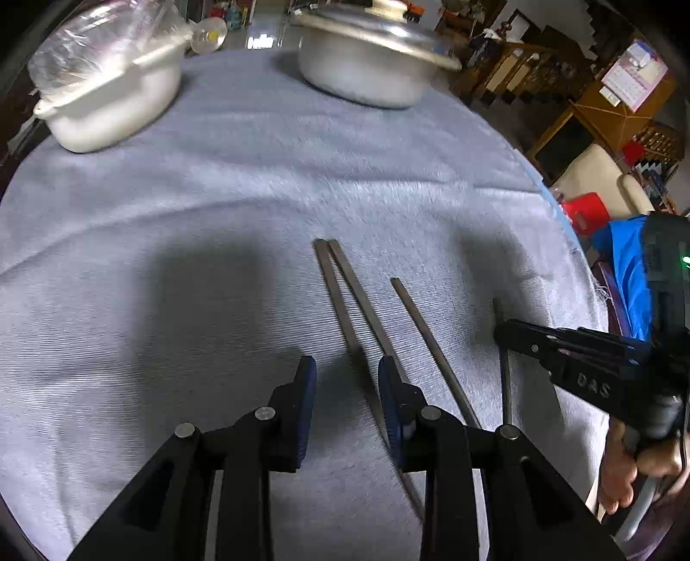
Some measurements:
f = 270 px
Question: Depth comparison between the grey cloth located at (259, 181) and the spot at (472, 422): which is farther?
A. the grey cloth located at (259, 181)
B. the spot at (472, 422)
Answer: A.

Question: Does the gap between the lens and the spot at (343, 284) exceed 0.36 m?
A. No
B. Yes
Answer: A.

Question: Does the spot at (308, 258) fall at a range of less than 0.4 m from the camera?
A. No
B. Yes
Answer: B.

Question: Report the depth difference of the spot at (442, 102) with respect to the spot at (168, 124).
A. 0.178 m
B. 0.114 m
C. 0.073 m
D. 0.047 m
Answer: A.

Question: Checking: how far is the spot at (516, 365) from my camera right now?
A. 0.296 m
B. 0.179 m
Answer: B.

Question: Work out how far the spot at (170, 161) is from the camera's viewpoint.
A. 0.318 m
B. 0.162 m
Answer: B.

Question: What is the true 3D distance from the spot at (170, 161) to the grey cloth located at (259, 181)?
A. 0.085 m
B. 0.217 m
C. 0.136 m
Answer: A.

